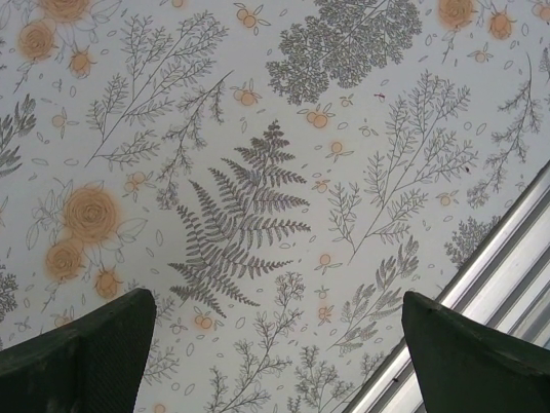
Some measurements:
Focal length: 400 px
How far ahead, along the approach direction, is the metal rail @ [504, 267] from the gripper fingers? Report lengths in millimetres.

116 millimetres along the approach axis.

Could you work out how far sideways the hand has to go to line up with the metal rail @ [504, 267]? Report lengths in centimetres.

Close to 18.4 centimetres to the right.

